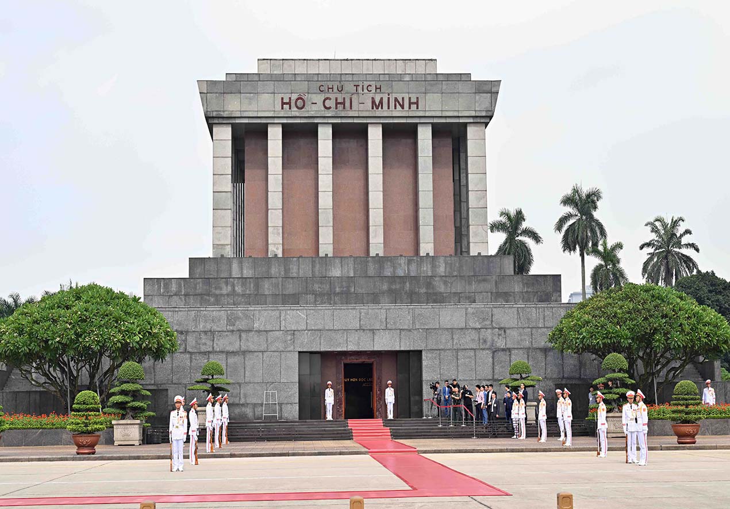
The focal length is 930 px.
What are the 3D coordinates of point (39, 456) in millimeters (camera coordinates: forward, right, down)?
(26781, -9427, 5858)

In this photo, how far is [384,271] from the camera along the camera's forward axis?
41.2m

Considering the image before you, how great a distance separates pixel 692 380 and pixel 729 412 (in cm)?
594

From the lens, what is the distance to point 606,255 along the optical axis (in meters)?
78.0

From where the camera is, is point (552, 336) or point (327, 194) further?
point (327, 194)

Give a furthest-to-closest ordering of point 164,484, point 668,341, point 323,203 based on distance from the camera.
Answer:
point 323,203 > point 668,341 > point 164,484

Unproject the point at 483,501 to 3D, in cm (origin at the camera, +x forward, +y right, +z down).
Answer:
(1576, 201, 420)

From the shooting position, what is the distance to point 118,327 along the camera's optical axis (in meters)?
32.3

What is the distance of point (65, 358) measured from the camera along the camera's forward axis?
1487 inches

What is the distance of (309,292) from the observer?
4019 cm

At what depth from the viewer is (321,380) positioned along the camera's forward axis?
37.9 metres

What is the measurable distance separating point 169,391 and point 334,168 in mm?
15173

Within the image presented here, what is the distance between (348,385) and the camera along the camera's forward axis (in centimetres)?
3841

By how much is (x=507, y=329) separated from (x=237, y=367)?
1092cm

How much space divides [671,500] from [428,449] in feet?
39.7

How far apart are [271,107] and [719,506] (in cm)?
3353

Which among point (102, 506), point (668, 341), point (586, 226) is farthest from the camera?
point (586, 226)

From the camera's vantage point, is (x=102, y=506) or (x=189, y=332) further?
(x=189, y=332)

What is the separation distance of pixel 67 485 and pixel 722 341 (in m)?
24.1

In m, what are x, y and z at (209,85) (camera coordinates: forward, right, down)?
(44.84, -7.54, -8.19)

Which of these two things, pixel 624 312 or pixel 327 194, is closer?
pixel 624 312

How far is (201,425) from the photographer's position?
33.7 m

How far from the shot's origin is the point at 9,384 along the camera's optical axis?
37844 millimetres
